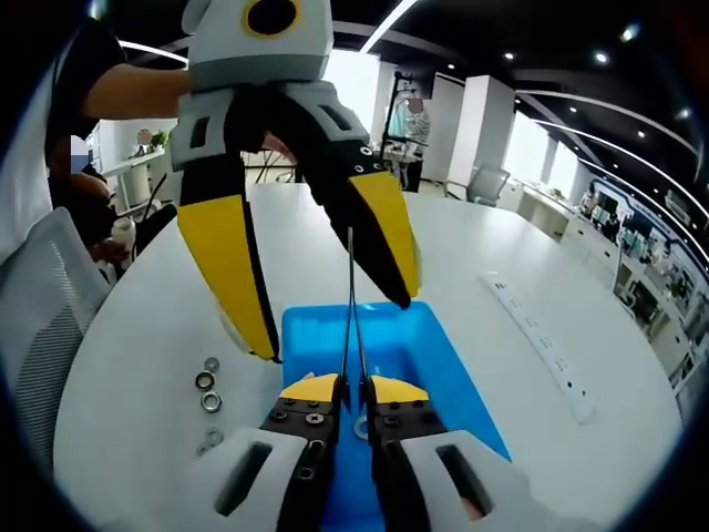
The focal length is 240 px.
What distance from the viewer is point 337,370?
0.187m

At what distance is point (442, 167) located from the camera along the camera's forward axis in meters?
4.006

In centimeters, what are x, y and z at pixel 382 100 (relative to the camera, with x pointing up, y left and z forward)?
(301.9, -47.4, 331.7)

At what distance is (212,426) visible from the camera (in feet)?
0.401

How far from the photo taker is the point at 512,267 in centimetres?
39.7

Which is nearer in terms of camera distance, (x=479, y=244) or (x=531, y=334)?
(x=531, y=334)

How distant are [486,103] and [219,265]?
14.662 feet

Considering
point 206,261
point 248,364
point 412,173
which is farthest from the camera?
point 412,173

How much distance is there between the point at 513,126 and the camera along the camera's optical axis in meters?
3.193

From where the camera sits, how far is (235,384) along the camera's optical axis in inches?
6.24

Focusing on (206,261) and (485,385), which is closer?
(206,261)

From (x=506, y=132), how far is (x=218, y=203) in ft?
15.657

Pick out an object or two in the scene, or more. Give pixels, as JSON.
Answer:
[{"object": "tweezers", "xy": [352, 299]}]

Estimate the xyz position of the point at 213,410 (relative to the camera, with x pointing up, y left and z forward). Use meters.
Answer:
(-0.108, 0.111, 0.133)

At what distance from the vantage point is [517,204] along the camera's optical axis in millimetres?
2293

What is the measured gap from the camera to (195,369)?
158mm

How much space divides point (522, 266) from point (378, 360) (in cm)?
40.4

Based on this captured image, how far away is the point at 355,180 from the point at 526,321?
326 mm
